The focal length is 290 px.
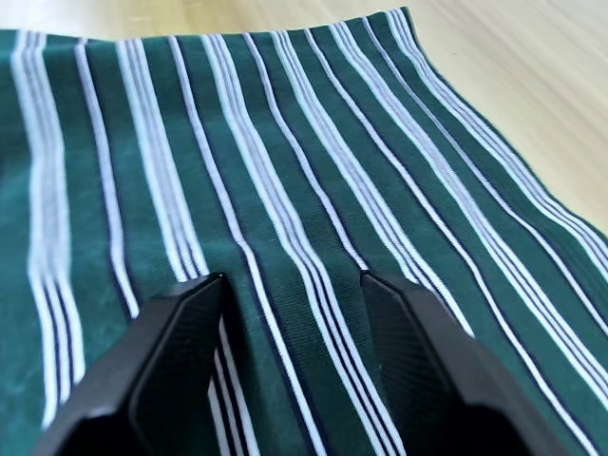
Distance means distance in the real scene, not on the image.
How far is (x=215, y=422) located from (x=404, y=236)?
0.311 ft

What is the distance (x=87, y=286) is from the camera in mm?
95

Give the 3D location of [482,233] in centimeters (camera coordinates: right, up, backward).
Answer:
(7.7, 0.5, -12.4)

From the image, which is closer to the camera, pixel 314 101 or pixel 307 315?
pixel 307 315

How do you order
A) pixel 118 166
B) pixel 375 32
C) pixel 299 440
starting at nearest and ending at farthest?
pixel 299 440 < pixel 118 166 < pixel 375 32

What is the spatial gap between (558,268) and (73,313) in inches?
7.19

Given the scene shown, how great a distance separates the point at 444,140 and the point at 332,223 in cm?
8.5

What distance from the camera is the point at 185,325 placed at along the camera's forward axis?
7.0cm

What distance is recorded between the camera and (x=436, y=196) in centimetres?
13.2

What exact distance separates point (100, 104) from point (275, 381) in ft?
0.42

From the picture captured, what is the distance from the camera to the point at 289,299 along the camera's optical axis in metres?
0.10

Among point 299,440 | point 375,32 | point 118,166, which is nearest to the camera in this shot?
point 299,440

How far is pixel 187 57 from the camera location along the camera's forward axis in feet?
0.46

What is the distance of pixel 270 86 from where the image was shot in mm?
149

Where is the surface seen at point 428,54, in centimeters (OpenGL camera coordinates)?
(8.0, 12.1, -18.4)

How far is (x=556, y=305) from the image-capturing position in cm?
11.3

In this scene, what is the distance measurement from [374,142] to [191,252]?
0.10 metres

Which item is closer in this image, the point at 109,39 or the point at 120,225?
the point at 120,225

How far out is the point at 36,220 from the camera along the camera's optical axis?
0.10 metres

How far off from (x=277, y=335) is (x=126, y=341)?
0.04 meters

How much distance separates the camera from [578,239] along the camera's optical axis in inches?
5.07

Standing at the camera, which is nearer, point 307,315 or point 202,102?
point 307,315

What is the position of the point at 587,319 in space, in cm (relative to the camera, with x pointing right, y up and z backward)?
(11.1, -2.9, -11.1)
